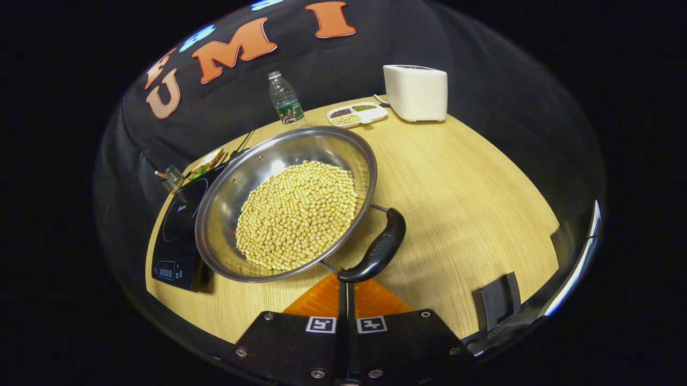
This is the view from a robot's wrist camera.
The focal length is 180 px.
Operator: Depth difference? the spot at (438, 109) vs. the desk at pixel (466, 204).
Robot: approx. 11.1 centimeters
